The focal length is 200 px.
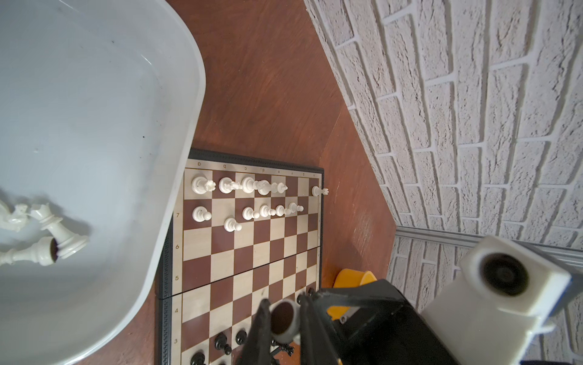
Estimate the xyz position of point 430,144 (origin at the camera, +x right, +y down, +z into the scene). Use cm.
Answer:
(36.2, -10.9, 51.5)

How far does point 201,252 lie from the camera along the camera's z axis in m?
0.235

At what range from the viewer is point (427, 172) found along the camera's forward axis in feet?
1.936

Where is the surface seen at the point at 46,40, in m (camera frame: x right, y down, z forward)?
(-0.183, -0.107, 0.156)

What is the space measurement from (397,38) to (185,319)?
0.521 meters

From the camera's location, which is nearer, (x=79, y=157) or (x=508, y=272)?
(x=508, y=272)

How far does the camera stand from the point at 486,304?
4.72 inches

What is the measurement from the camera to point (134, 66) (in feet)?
0.640

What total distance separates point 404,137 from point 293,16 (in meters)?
0.373

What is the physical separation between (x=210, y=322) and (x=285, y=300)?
0.689 ft

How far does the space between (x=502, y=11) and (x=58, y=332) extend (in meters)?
0.596

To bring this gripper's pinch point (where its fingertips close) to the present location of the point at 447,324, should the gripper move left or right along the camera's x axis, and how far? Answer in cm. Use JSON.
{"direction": "right", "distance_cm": 10.7}

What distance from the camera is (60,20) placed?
6.32 inches

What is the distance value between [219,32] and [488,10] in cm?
38.9

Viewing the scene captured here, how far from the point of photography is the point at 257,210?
0.292 meters

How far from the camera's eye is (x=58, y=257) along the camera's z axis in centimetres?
15.5

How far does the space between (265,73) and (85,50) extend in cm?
20.9

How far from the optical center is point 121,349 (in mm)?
195

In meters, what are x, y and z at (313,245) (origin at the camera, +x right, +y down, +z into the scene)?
(0.051, 0.100, 0.395)

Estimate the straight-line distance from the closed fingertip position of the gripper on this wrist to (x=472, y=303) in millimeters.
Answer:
121

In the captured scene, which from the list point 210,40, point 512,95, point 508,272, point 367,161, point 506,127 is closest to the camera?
point 508,272

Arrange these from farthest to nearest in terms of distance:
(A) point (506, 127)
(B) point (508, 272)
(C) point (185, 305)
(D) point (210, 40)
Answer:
1. (A) point (506, 127)
2. (D) point (210, 40)
3. (C) point (185, 305)
4. (B) point (508, 272)

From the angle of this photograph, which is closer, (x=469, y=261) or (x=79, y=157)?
(x=469, y=261)

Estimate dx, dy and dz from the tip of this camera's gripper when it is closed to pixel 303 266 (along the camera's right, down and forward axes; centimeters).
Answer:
(3.2, 8.0, 28.1)

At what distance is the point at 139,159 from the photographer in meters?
0.200

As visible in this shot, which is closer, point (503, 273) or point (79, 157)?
point (503, 273)

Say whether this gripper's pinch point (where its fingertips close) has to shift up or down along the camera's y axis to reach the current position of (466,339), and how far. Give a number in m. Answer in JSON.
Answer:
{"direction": "down", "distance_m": 0.034}
